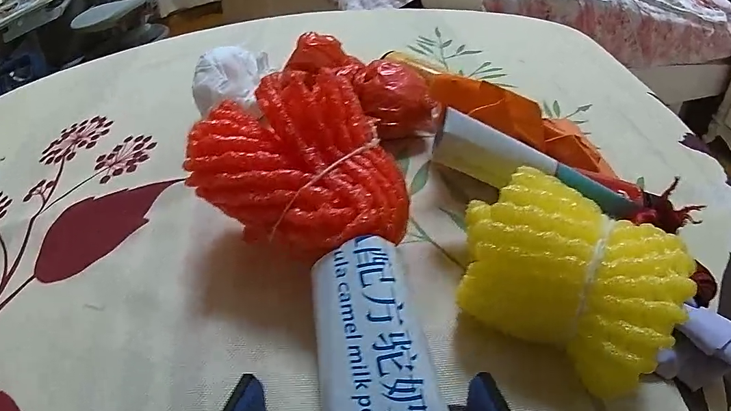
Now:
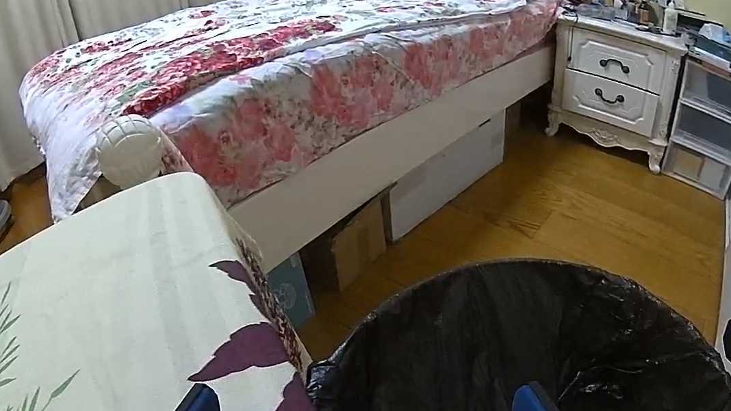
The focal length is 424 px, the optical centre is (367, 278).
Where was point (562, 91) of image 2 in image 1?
[729, 108]
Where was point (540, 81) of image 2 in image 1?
[713, 91]
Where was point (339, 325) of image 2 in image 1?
hidden
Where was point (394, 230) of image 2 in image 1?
hidden
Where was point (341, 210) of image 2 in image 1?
hidden
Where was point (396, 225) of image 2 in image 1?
hidden
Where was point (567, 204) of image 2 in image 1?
hidden
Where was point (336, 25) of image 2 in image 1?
out of view
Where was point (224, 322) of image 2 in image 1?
[676, 125]
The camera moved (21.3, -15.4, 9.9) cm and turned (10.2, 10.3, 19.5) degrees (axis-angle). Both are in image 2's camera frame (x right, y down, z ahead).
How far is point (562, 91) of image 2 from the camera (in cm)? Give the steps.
Match in image 1: (729, 108)
Lens distortion: too large to triangulate
Depth by eye ≈ 148.2 cm
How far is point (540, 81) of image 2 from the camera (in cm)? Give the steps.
Match in image 1: (713, 91)
Lens distortion: too large to triangulate
Depth by eye ≈ 146.8 cm
